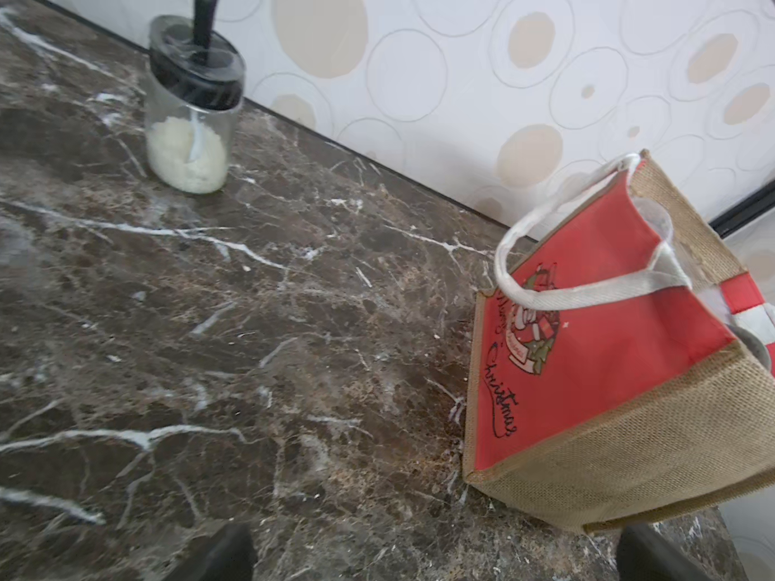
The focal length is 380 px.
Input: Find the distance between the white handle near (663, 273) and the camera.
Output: roughly 24.5 cm
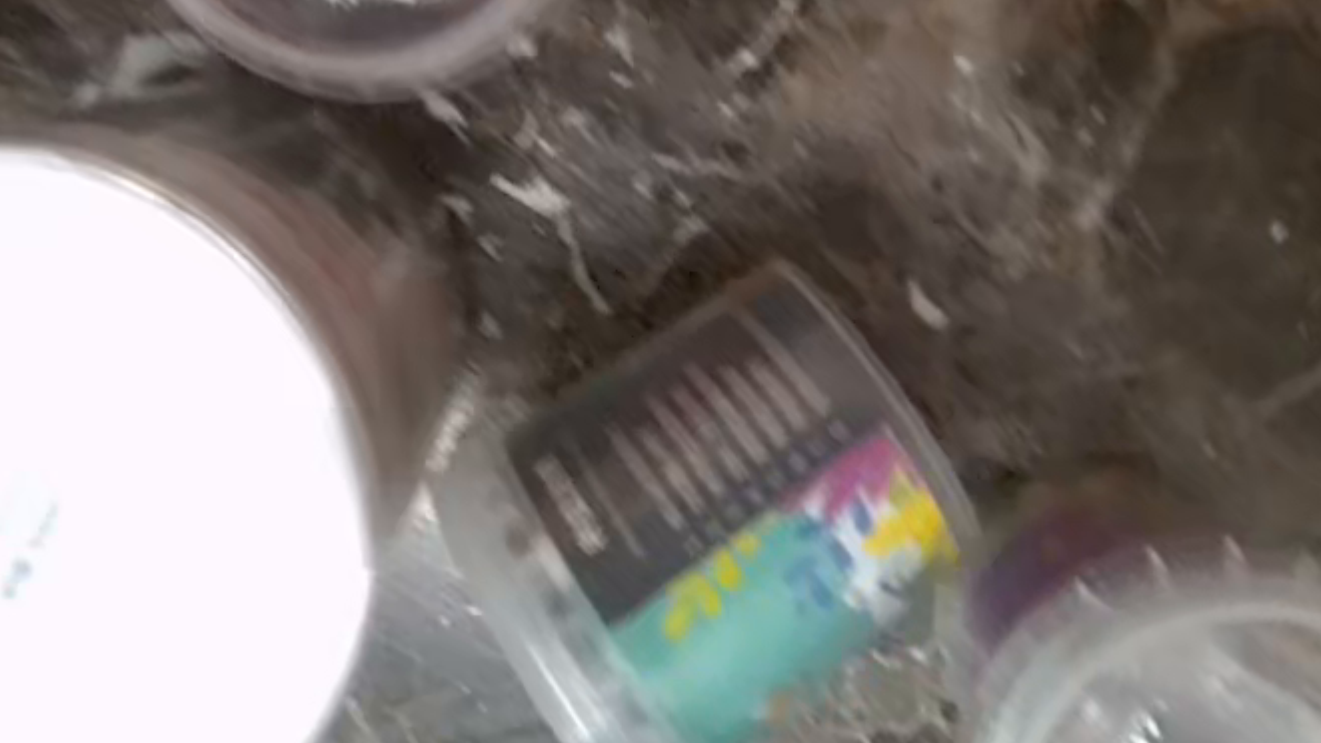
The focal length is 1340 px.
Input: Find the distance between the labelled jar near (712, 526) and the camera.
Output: roughly 19.5 cm
